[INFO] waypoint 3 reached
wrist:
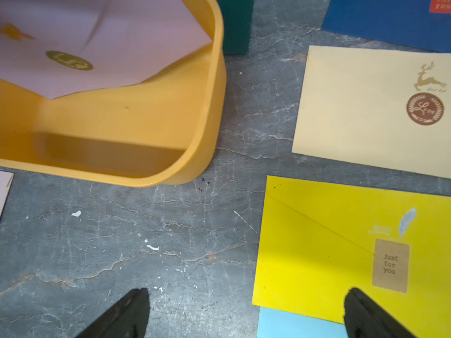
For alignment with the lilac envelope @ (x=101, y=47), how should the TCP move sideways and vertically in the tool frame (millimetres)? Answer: 133 left, then 107 up
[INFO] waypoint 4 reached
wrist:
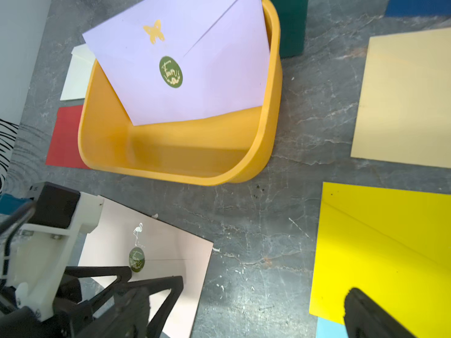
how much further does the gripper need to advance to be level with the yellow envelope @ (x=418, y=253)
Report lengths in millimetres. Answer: 57
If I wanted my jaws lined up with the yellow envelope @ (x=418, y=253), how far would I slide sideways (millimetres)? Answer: 132 right
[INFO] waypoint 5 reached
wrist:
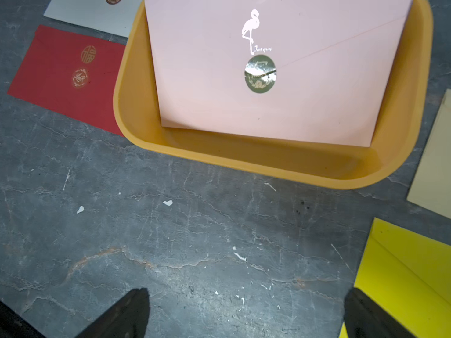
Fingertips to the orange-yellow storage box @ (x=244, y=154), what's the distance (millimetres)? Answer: 150
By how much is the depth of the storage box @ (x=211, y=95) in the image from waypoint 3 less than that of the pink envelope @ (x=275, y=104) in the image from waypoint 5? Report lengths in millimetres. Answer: 51
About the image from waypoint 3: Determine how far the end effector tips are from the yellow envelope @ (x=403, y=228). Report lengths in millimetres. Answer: 158
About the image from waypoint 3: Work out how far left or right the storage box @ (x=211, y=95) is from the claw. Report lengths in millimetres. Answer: 25 left
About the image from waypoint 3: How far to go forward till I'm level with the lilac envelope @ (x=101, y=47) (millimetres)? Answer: 154
